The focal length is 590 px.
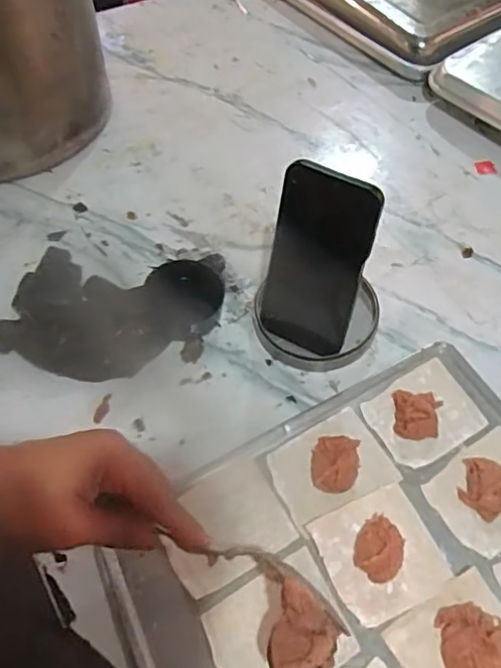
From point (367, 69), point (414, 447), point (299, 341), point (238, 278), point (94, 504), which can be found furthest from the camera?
point (367, 69)

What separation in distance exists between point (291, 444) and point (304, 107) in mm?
479

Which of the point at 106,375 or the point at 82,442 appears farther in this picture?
the point at 106,375

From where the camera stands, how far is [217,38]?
0.853 m

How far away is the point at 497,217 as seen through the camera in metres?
0.634

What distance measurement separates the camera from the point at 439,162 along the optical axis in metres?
0.700

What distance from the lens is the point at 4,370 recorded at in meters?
0.549

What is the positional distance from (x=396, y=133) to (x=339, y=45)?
21.3cm

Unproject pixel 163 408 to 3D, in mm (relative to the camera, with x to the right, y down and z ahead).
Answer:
(-69, 58, 518)

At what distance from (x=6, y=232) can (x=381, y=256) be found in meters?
0.393

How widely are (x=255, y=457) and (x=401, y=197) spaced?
0.351m

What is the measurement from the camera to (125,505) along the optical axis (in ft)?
1.230

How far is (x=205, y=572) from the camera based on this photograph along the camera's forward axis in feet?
1.448

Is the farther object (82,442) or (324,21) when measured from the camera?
(324,21)

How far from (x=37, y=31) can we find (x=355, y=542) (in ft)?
1.792

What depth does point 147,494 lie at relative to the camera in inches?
14.37

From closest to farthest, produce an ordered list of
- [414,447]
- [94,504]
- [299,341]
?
[94,504], [414,447], [299,341]

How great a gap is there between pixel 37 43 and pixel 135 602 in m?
0.504

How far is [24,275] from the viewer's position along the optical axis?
59.4cm

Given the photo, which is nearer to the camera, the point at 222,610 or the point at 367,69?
the point at 222,610

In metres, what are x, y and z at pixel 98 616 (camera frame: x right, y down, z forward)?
(-0.097, 0.183, 0.437)

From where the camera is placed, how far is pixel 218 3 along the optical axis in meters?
0.925

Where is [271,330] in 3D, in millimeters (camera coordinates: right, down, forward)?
(22, -6, 537)
